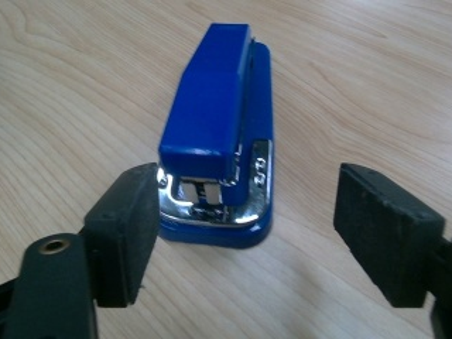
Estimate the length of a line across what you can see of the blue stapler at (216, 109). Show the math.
Physical size ≈ 11.3 cm
Endpoints: (213, 244), (219, 24)
Size in the image = √((219 - 213)² + (244 - 24)²) = 220 px
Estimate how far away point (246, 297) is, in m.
0.129
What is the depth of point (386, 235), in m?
0.076
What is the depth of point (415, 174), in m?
0.157
